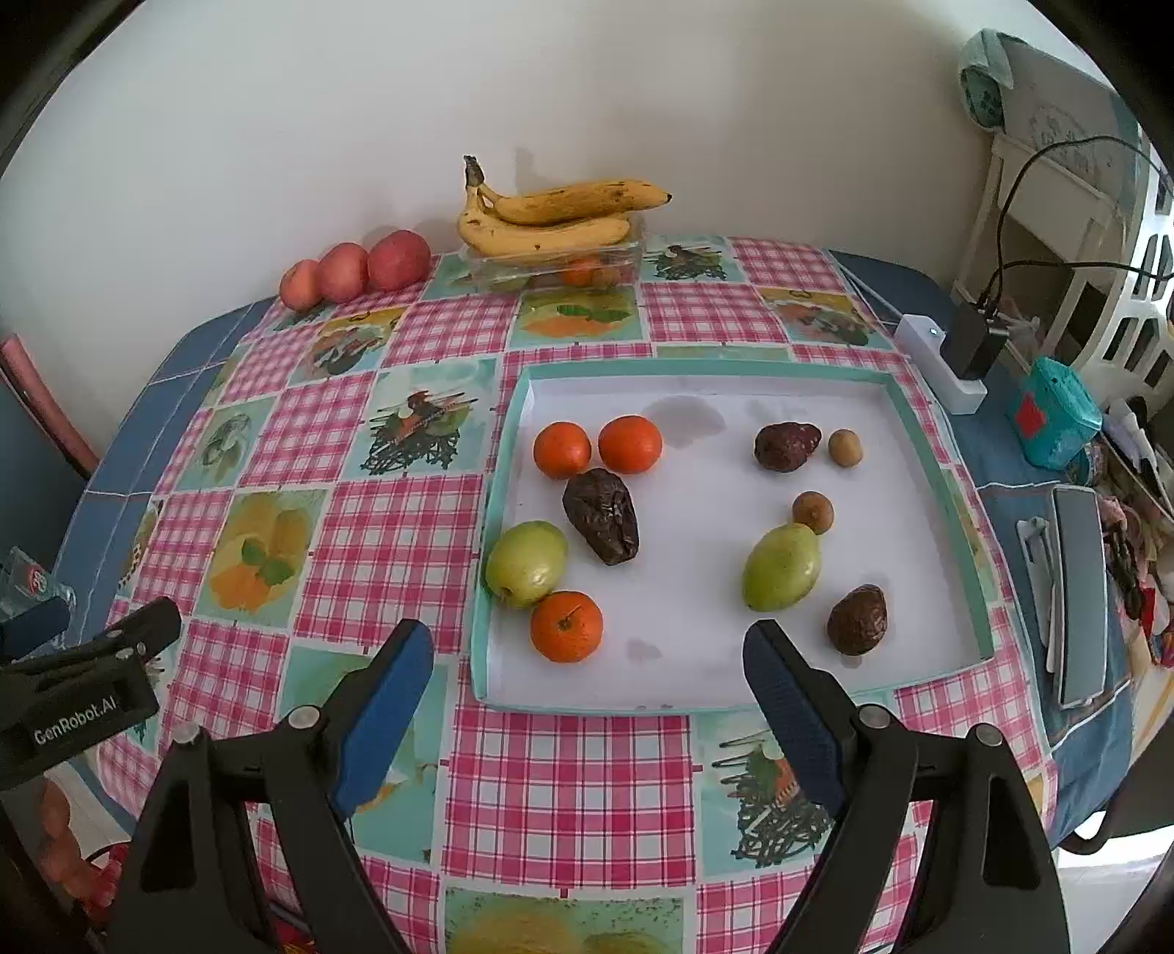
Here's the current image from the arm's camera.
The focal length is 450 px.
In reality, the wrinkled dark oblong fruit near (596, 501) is 34 millimeters wide.
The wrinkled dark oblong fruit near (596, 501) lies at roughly 243 millimeters from the camera.
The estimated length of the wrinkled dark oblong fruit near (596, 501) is 53 millimeters.
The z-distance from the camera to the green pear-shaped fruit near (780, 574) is 206 millimeters.
